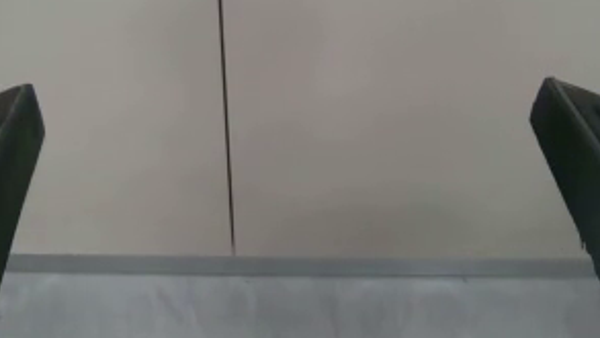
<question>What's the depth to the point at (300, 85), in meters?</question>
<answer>0.581 meters</answer>
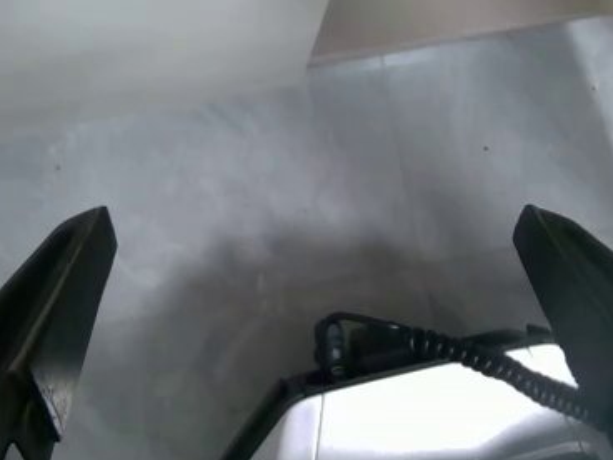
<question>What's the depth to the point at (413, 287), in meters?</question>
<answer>0.700 meters</answer>
